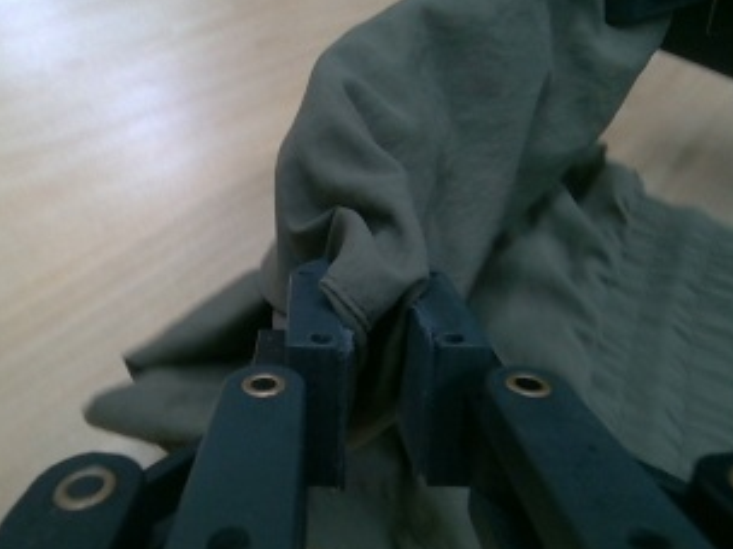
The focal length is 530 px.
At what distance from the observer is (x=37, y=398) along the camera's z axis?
0.180 meters

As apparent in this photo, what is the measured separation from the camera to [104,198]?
0.817 feet

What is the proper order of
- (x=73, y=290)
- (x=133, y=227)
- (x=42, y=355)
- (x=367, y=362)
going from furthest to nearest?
(x=133, y=227) > (x=73, y=290) > (x=42, y=355) > (x=367, y=362)

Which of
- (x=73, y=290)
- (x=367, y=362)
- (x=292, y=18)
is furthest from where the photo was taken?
(x=292, y=18)

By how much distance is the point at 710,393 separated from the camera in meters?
0.237

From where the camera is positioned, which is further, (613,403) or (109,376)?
(613,403)

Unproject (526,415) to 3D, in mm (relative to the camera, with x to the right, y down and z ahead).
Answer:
(20, 17, 67)

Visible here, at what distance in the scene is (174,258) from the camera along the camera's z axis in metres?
0.234

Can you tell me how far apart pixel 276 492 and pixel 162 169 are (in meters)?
0.253

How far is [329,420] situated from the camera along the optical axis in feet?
0.254

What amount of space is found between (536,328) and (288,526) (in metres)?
0.206

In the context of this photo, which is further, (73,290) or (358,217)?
(73,290)

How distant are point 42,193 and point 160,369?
4.82 inches

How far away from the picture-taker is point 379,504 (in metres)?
0.169

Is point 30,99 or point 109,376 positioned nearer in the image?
point 109,376

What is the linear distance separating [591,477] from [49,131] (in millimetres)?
312

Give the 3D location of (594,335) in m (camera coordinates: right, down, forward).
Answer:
(0.101, 0.028, 0.246)

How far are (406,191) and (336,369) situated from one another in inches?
1.94

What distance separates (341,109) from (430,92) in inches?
1.57

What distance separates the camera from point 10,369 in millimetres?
184

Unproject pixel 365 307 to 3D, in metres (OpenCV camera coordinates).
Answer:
(0.000, 0.006, 0.092)

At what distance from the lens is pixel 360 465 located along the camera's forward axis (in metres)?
0.173

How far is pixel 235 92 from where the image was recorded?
1.080ft
